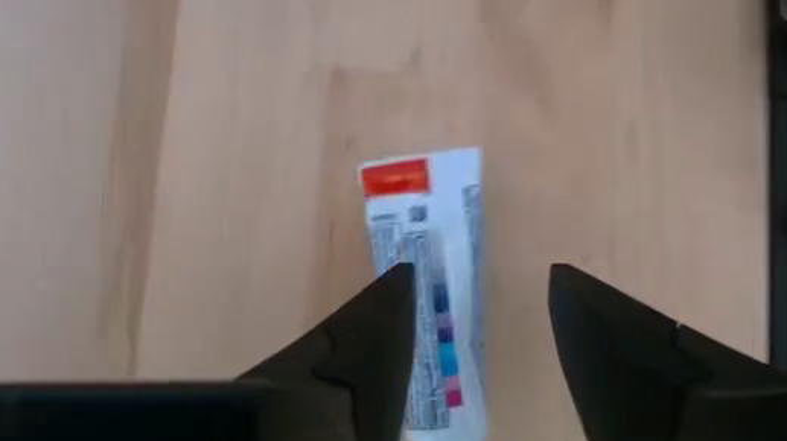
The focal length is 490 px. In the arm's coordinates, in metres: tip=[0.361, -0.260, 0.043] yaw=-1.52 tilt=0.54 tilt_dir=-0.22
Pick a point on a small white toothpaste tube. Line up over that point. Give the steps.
Small white toothpaste tube: at (422, 189)
Going straight down, the gripper lands at: (462, 289)
Error right in the image ≈ -0.011 m
Error up in the image ≈ 0.030 m
Image right, in the arm's axes = (cos(yaw), sin(yaw)) = (cos(-1.52), sin(-1.52)) = (0.051, -0.999)
Image up, in the arm's axes = (-sin(yaw), cos(yaw)) = (0.999, 0.051)
Move = error right × image right + error up × image up = -0.011 × (0.051, -0.999) + 0.030 × (0.999, 0.051) = (0.029, 0.013) m
New position = tip + move = (0.361, -0.260) + (0.029, 0.013) = (0.390, -0.247) m
Distance to move = √(0.029² + 0.013²) = 0.032 m
Already lined up (within 0.02 m)? 0.032 ≥ 0.02, so no
